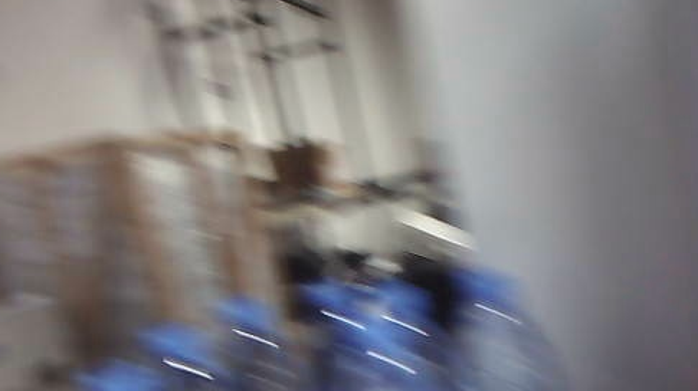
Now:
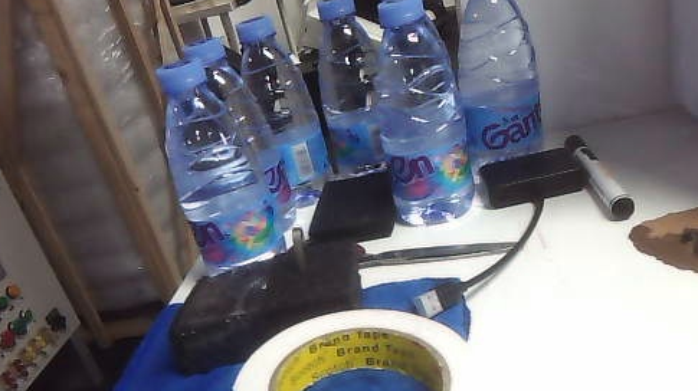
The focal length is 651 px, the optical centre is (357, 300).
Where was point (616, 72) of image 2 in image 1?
[656, 389]
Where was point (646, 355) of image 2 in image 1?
out of view
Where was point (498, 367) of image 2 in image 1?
out of view
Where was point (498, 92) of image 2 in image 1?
out of view
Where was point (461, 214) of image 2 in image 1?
out of view
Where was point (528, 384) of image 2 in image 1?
out of view
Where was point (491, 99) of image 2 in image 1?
out of view
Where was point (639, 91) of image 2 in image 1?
out of view
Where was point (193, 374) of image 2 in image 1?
out of view
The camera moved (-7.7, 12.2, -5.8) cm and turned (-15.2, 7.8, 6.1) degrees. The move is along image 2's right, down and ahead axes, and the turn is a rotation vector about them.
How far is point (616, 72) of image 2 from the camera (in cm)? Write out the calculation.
Match in image 1: (656, 389)
Lens distortion: small
Without the rotation = (656, 389) rotated by (15.2, -7.8, -6.1) degrees = (554, 189)
Disparity in y = 189 − 72 = 117 px
Pixels from centre = 189 − 300 = -111 px
Depth = (focal length × move down − pixels from centre × move ahead) / disparity = (651 × 12.2 − (-111) × (-5.8)) / 117 = (7942.2 − 643.8) / 117 = 7298.4 / 117 = 62.4 cm
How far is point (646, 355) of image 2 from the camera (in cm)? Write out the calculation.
Match in image 1: out of view, so can't triangulate
Depth by eye ≈ 34.3 cm
